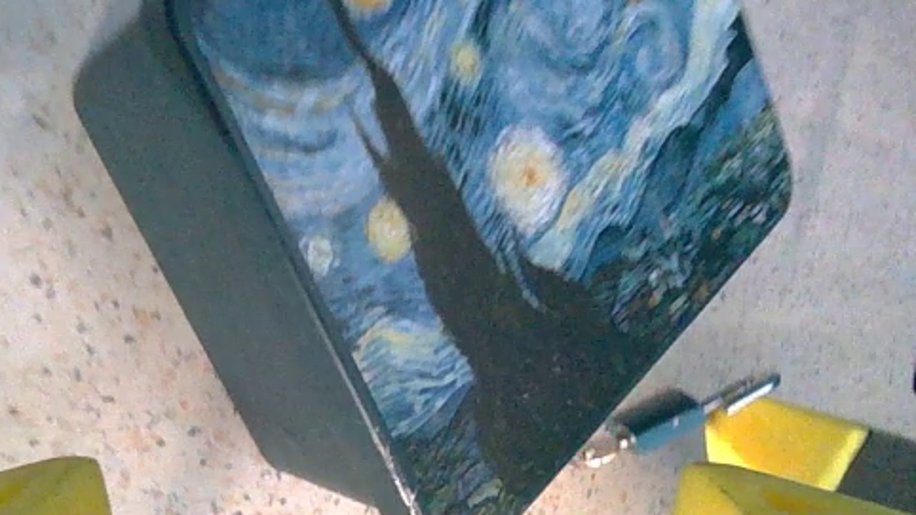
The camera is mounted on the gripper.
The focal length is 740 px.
to point at the tin box at <493, 152> how must the gripper move in left right and up down
Answer: 2.2 cm right / 1.5 cm up.
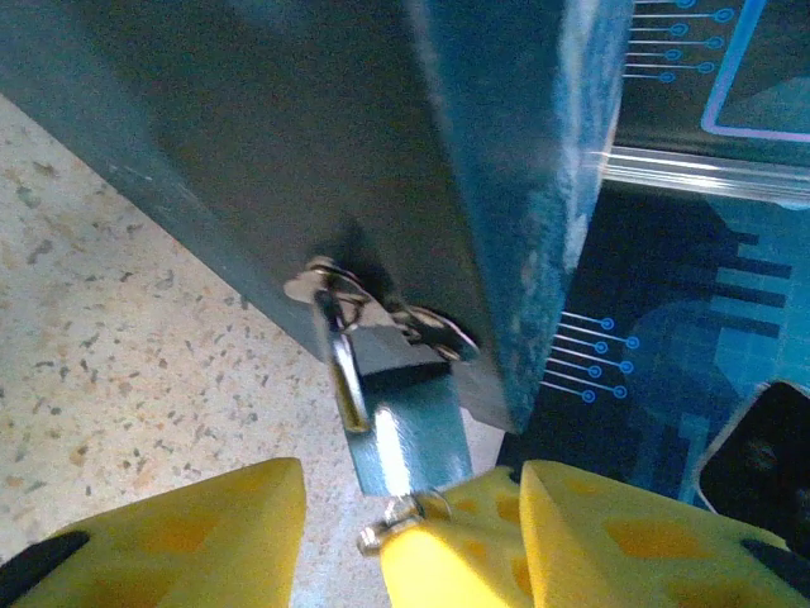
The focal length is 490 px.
to point at the padlock at <403, 431> how must the gripper move in left right and up down
Answer: 0.2 cm left / 0.5 cm up.
